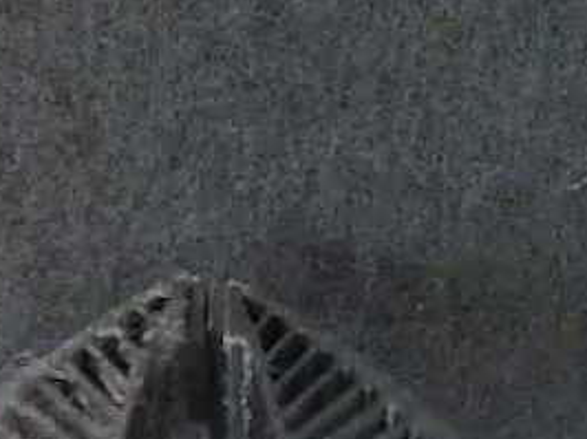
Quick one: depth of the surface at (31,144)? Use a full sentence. In camera coordinates, the surface at (31,144) has a depth of 15.4 centimetres.
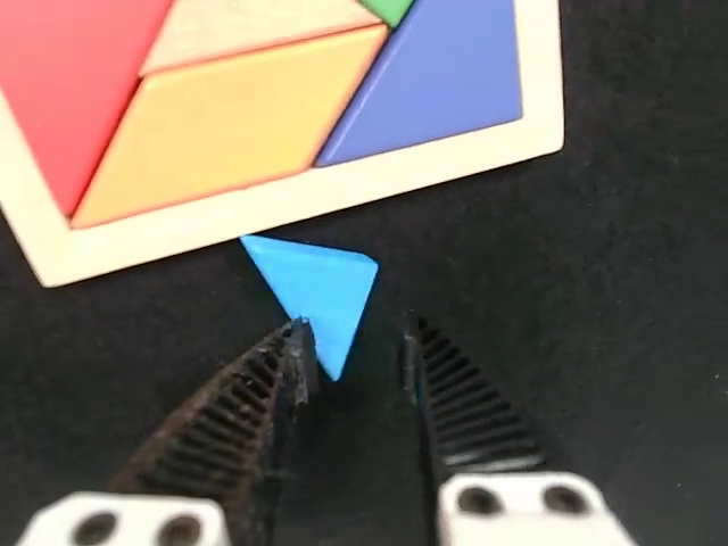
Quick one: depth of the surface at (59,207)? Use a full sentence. In camera coordinates, the surface at (59,207) has a depth of 10.6 centimetres.
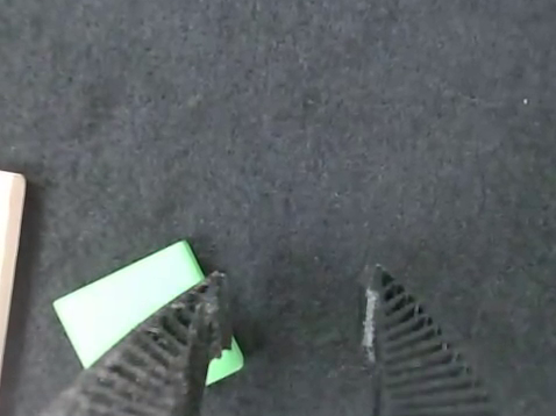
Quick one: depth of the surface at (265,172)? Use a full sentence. In camera coordinates, the surface at (265,172) has a depth of 14.1 centimetres.
